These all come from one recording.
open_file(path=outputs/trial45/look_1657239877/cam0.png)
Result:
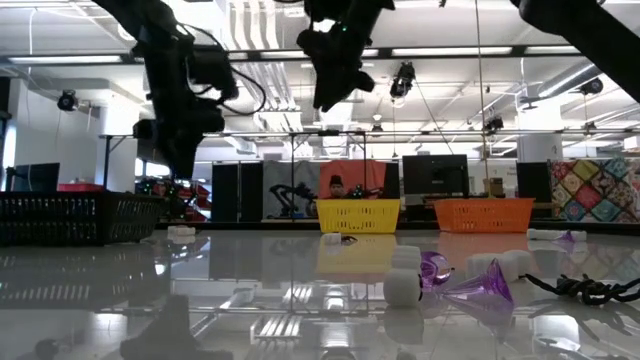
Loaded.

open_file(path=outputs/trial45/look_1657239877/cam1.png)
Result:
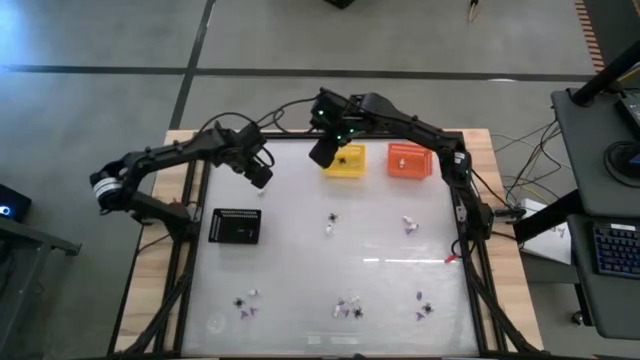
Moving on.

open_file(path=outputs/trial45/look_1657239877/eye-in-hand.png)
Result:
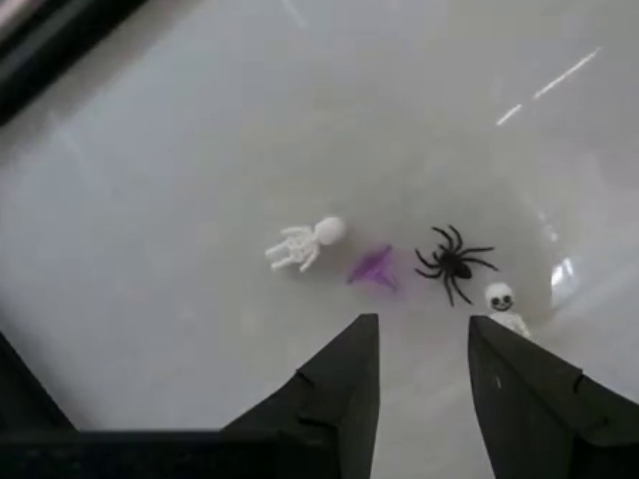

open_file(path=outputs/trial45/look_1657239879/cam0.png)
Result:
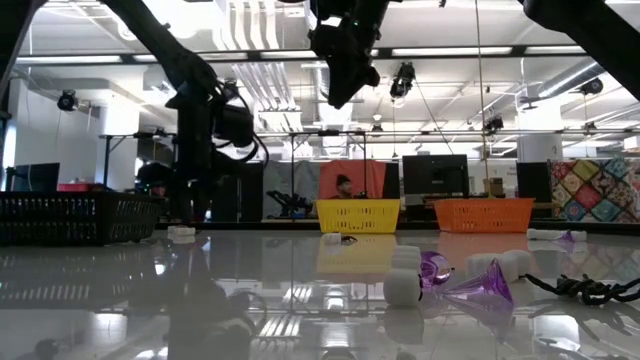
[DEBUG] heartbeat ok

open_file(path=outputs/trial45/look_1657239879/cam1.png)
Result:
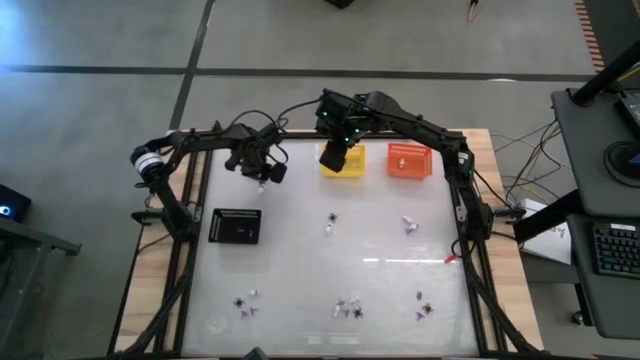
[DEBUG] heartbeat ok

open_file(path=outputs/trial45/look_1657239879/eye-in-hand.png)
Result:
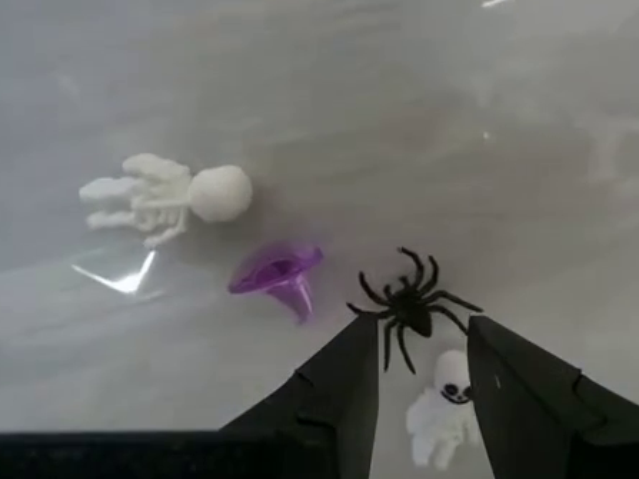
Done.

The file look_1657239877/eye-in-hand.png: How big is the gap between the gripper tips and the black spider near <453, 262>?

4 in

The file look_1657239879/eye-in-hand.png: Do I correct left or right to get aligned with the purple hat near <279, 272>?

left

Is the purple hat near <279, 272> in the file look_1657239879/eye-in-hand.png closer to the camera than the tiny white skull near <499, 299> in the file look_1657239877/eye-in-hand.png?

yep

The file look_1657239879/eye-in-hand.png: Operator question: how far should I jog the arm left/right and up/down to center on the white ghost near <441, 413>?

right 0 in, down 1 in

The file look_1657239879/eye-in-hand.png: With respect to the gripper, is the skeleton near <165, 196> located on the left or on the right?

left

